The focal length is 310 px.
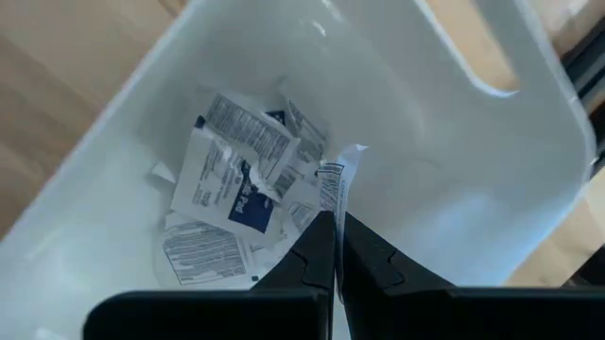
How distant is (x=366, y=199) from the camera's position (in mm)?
181

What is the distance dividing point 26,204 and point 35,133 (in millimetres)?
34

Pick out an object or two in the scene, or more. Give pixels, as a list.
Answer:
- narrow printed packet [337, 182]

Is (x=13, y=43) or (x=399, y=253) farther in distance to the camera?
(x=13, y=43)

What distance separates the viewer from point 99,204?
0.142 metres

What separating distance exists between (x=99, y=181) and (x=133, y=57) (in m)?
0.059

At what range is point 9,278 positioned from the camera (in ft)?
0.463

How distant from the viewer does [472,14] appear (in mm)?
173

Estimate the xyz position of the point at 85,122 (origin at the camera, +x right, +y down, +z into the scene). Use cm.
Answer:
(-9.8, -2.2, 13.3)

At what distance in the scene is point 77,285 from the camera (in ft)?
0.496

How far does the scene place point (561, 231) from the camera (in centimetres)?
25.4

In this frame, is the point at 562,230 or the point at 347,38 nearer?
the point at 347,38

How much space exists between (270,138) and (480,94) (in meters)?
0.133

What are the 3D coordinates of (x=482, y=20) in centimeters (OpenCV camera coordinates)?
(10.1, -8.8, 17.6)

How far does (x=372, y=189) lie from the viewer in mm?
182

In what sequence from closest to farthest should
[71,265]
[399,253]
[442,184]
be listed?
[399,253] < [71,265] < [442,184]

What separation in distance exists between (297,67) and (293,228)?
8.2 centimetres

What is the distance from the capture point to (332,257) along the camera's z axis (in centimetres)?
7.2
